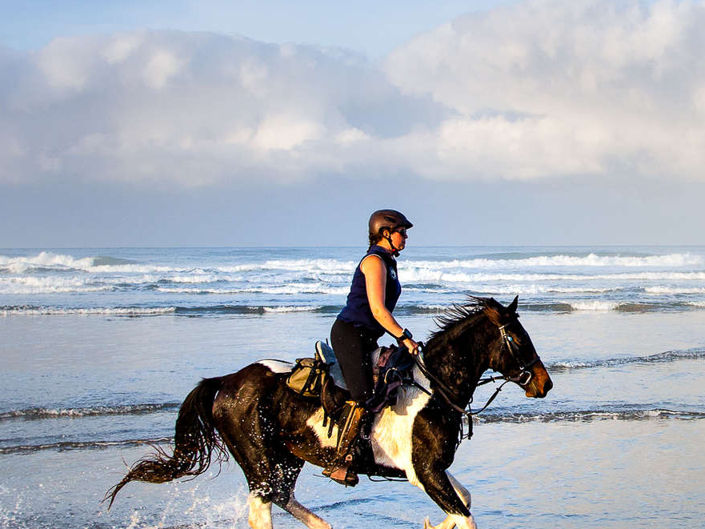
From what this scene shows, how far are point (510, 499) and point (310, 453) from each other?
2571mm

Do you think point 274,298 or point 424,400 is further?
point 274,298

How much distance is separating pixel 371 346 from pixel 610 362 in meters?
11.5

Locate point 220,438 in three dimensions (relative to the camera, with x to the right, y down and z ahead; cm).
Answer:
(-91, 121, 647)

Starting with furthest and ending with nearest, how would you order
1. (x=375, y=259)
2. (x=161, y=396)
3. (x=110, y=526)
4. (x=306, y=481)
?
(x=161, y=396), (x=306, y=481), (x=110, y=526), (x=375, y=259)

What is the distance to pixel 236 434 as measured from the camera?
607 centimetres

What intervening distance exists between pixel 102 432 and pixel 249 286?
33.4 meters

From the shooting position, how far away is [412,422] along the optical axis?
5.79 m

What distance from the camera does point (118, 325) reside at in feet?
82.0

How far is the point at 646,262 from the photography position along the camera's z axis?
71594 mm

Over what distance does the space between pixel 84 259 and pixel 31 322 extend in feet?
148

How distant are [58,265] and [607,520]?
61652 mm

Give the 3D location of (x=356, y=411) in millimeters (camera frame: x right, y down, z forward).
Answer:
(27, 926, 5810)

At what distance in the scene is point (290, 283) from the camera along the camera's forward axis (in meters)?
47.0

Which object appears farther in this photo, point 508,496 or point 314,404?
point 508,496

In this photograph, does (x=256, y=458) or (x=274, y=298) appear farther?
(x=274, y=298)

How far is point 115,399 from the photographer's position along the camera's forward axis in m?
13.1

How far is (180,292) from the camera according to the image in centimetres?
4078

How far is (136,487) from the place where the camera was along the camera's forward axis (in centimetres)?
872

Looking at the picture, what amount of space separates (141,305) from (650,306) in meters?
17.2

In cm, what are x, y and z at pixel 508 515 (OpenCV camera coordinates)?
(125, 202, 732)

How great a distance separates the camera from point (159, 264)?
7331cm

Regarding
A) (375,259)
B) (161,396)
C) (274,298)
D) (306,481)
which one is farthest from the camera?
(274,298)
